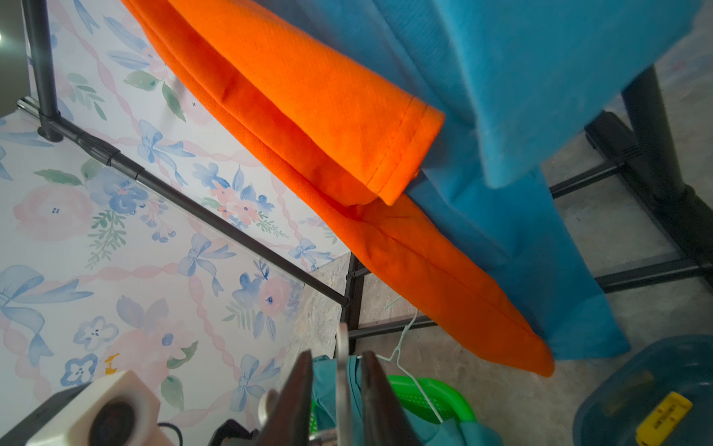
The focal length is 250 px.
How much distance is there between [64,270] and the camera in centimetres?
59.9

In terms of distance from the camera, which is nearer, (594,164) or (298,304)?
(594,164)

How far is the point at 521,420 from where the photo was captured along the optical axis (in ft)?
1.03

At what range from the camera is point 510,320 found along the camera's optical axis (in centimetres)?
28.2

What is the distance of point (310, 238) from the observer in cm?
87.3

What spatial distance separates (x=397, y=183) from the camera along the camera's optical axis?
0.11m

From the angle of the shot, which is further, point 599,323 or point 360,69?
point 599,323

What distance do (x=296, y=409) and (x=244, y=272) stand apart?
36.17 inches

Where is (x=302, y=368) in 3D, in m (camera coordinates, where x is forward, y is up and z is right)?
(0.082, -0.044, -0.013)

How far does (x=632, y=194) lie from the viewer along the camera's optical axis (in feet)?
1.14

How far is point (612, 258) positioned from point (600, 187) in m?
0.12

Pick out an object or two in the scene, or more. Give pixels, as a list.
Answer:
- wire hanger [399, 348]

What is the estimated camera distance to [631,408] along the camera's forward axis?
0.25 meters

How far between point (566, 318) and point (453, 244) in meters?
0.18

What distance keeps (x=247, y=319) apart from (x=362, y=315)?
0.44m

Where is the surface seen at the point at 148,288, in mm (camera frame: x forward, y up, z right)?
(702, -171, -540)

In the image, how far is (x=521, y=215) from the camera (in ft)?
0.72
